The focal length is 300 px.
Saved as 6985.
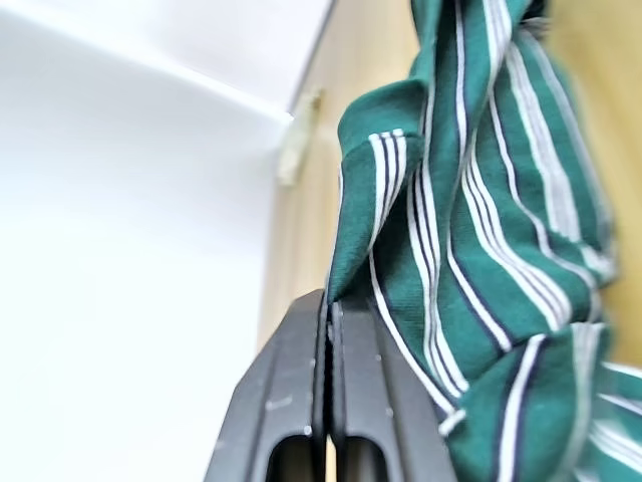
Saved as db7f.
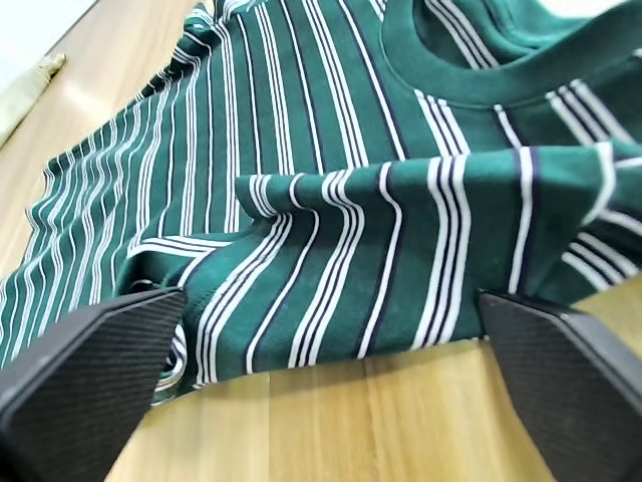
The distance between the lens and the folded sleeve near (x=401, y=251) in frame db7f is 9.0 centimeters.
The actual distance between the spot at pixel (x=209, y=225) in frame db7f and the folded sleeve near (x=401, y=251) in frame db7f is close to 11.5 centimeters.
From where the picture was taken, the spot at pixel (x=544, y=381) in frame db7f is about 6.2 centimeters away.
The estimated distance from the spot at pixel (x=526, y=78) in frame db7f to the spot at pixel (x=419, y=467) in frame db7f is 12.9 centimeters.
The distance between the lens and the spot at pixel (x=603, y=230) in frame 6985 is 12.7 centimeters.
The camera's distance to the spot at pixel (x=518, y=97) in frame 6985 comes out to 15.6 centimeters.
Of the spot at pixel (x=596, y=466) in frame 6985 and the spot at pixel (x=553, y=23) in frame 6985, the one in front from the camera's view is the spot at pixel (x=596, y=466) in frame 6985.
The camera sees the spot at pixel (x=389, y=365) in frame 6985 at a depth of 6.3 centimeters.
